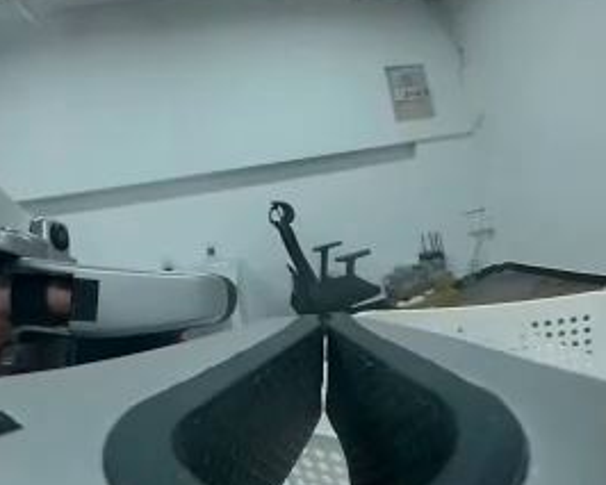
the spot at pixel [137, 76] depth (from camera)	2.50 meters
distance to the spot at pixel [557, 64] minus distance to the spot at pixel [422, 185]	-1.09 meters
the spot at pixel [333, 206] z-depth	3.00 meters
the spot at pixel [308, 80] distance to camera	2.78 meters
